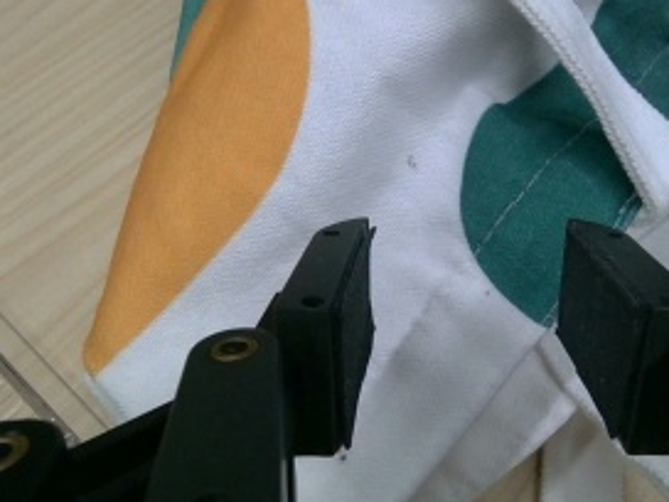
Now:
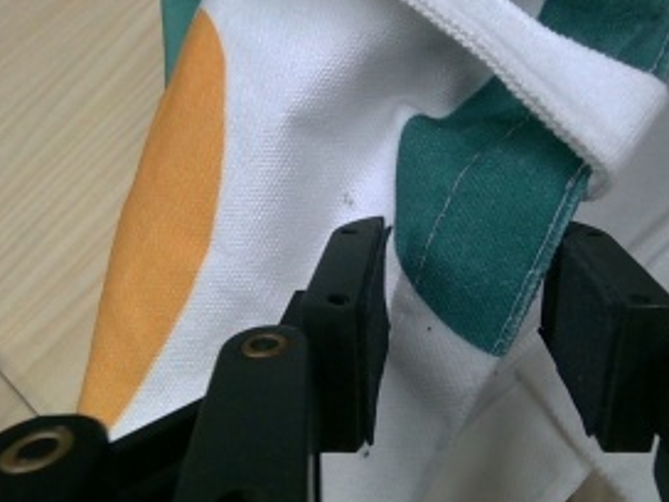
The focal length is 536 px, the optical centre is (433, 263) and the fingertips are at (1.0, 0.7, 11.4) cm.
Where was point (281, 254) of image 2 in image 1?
[347, 195]
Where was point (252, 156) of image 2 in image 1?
[338, 102]
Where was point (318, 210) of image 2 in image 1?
[385, 164]
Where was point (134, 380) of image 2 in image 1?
[173, 288]
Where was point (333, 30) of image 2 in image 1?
[425, 4]
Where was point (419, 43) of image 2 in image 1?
[497, 30]
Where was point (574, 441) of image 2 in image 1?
[564, 385]
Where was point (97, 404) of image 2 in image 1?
[122, 304]
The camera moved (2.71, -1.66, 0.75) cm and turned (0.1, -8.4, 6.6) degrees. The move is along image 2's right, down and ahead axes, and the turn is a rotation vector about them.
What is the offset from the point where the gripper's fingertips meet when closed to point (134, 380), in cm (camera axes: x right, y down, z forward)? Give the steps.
In image 1: (173, 288)
Lens distortion: small
Without the rotation = (173, 288) rotated by (-0.1, 8.4, -6.6) degrees = (268, 311)
Shift in x = 268 - 134 = 134 px
Pixels from centre = 268 - 433 = -165 px
Depth = (focal length × move right - pixels from centre × move ahead) / shift = (536 × 2.71 - (-165) × 0.75) / 134 = (1452.56 - (-123.75)) / 134 = 1576.31 / 134 = 11.8 cm
Right of the camera = (x - centre x) × depth / focal length = (134 - 433) × 11.8 / 536 = -6.6 cm
Down from the camera = (y - centre y) × depth / focal length = (380 - 263) × 11.8 / 536 = 2.6 cm
From the fingertips = (right, down, depth) - fingertips = (-6.6, 2.6, 11.8) - (1.0, 0.7, 11.4) = (-7.6, 1.9, 0.4) cm
Between the fingers? no
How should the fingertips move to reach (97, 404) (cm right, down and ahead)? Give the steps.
In image 1: (122, 304)
Lens distortion: small
Without the rotation = (122, 304) rotated by (-0.1, 8.4, -6.6) degrees = (225, 331)
Shift in x = 225 - 97 = 128 px
Pixels from centre = 225 - 433 = -208 px
Depth = (focal length × move right - pixels from centre × move ahead) / shift = (536 × 2.71 - (-208) × 0.75) / 128 = (1452.56 - (-156)) / 128 = 1608.56 / 128 = 12.6 cm
Right of the camera = (x - centre x) × depth / focal length = (97 - 433) × 12.6 / 536 = -7.9 cm
Down from the camera = (y - centre y) × depth / focal length = (404 - 263) × 12.6 / 536 = 3.3 cm
From the fingertips = (right, down, depth) - fingertips = (-7.9, 3.3, 12.6) - (1.0, 0.7, 11.4) = (-8.9, 2.6, 1.2) cm
Between the fingers? no
